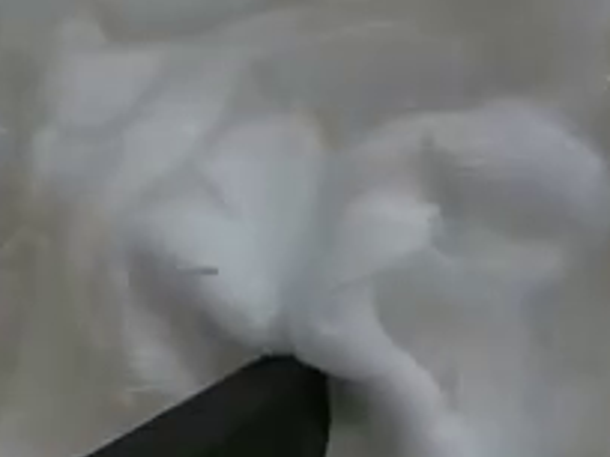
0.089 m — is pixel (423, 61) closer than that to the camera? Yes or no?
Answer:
no
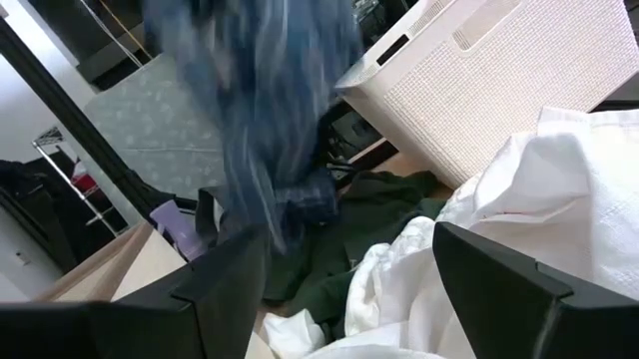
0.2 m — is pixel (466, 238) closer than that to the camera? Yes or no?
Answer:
yes
